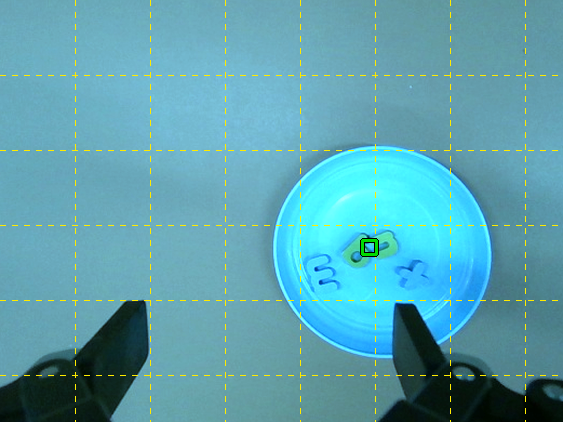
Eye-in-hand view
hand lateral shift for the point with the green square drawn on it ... Right: 8.1 centimetres.
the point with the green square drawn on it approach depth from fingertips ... 24.6 centimetres.
